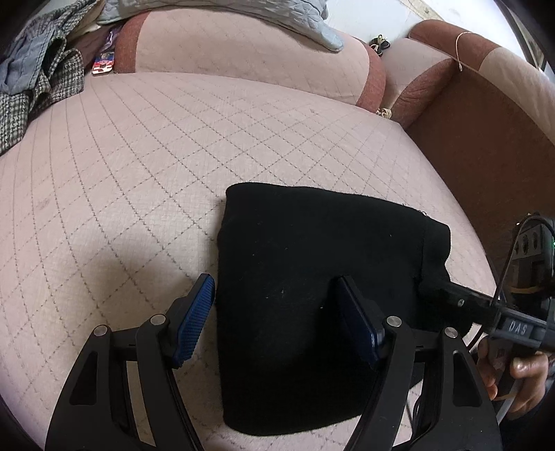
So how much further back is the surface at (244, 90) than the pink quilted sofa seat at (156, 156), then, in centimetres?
14.6 centimetres
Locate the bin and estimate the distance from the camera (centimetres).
bin not visible
